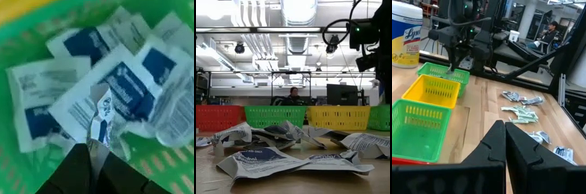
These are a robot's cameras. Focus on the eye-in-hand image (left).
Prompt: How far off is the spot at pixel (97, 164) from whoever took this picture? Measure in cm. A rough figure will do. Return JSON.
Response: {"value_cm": 9}

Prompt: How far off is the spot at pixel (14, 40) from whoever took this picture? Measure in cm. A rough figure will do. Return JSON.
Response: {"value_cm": 12}

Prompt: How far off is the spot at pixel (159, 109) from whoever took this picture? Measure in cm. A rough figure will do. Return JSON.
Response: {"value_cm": 15}

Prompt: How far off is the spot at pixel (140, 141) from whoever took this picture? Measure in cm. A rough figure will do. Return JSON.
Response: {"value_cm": 18}

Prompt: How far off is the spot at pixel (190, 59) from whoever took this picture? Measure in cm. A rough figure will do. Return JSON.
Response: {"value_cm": 15}

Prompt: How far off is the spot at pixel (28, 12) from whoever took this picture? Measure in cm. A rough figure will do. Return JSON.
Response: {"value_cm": 10}

